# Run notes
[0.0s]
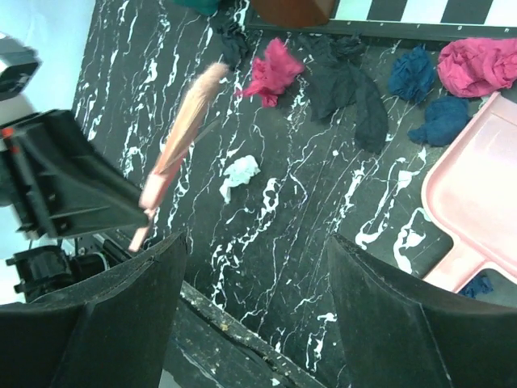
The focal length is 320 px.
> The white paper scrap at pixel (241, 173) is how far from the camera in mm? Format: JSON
{"result_mm": 413}
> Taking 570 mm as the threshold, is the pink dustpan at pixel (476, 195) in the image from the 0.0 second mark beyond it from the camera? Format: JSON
{"result": false}
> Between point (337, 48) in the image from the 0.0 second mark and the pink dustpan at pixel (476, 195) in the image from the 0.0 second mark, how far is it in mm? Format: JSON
{"result_mm": 200}
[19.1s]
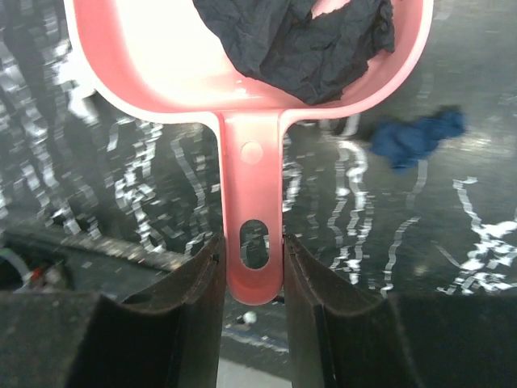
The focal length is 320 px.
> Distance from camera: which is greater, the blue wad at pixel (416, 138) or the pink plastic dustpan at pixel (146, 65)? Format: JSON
{"result": "blue wad"}
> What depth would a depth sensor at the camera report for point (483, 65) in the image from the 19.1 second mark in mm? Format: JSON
{"result_mm": 187}
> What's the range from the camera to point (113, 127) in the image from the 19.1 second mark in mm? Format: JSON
{"result_mm": 306}
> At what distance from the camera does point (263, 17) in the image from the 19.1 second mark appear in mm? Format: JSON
{"result_mm": 121}
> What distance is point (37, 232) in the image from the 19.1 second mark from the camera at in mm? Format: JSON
{"result_mm": 434}
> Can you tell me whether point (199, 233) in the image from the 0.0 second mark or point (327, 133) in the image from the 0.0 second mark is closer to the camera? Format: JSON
{"result": "point (327, 133) in the image from the 0.0 second mark"}
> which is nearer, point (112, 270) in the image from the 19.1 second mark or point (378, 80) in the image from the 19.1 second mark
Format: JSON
{"result": "point (378, 80) in the image from the 19.1 second mark"}
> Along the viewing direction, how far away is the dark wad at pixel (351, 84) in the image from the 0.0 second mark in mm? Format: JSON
{"result_mm": 347}
